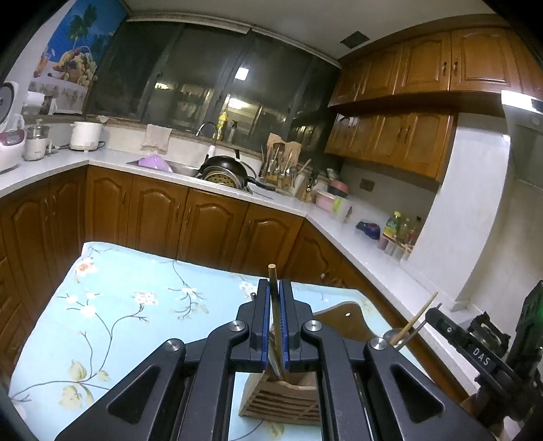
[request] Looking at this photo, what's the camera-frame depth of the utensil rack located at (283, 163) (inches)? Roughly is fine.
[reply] roughly 59 in
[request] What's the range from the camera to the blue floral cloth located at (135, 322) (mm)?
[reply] roughly 255 mm
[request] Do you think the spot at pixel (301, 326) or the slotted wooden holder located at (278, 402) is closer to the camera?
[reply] the spot at pixel (301, 326)
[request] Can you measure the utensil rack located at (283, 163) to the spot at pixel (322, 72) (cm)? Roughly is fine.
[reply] roughly 111 cm
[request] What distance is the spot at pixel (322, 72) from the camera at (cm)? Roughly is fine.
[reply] roughly 154 cm
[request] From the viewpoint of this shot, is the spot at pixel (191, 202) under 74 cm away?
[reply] no
